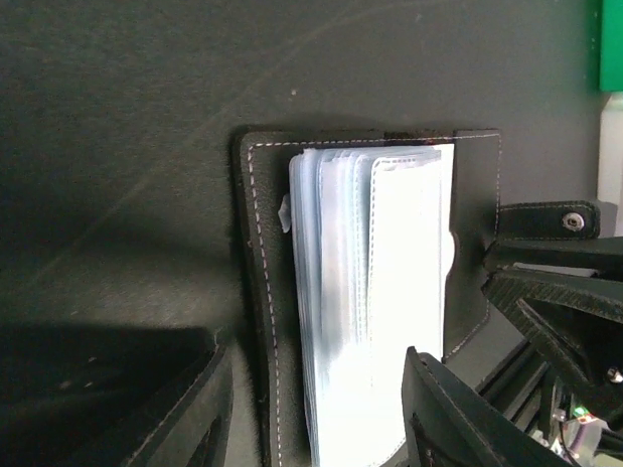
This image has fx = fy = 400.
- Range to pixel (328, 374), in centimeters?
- 10.7 centimeters
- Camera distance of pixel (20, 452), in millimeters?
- 70 millimeters
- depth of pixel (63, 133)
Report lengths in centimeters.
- 7.0 centimeters
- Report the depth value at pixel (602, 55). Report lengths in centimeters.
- 35.8 centimeters
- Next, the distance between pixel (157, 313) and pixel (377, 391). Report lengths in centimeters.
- 6.7 centimeters
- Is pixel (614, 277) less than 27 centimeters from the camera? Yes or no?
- Yes
